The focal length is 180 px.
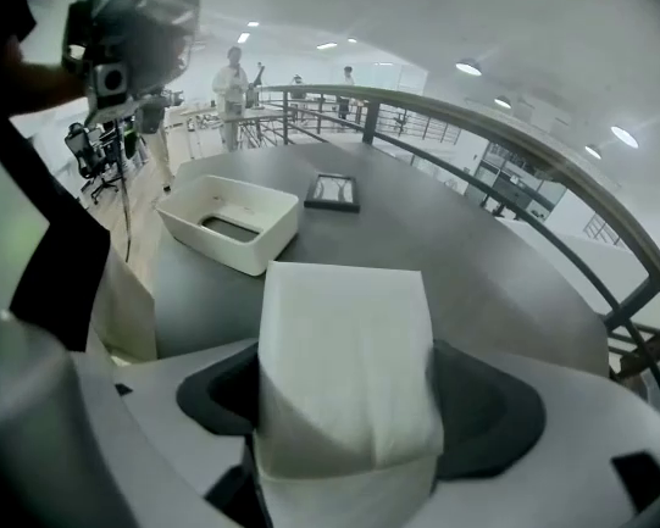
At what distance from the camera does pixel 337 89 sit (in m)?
0.93

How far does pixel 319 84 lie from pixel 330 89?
0.22 metres

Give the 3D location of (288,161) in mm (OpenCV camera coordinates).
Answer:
(-140, -328, 547)

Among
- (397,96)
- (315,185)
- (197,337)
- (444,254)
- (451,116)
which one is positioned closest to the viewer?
(197,337)

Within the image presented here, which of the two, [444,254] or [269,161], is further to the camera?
[269,161]

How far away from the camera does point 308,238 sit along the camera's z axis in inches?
12.39

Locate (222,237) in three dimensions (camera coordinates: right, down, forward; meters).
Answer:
(-0.135, -0.032, 0.217)

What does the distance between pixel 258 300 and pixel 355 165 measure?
0.54m

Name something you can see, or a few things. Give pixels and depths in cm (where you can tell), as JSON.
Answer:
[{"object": "container", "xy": [240, 250], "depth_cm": 21.9}, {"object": "small black-framed square", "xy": [331, 193], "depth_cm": 40.2}, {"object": "packet", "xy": [344, 312]}]

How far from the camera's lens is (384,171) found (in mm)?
560

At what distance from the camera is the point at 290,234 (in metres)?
0.29

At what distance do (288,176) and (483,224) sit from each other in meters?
0.57

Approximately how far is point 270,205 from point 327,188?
161mm

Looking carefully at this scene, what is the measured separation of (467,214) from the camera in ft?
1.43

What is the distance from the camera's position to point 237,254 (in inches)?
8.98

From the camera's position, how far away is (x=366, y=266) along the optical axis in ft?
0.92

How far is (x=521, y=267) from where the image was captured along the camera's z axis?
0.31 meters

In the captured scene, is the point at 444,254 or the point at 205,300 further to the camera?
the point at 444,254
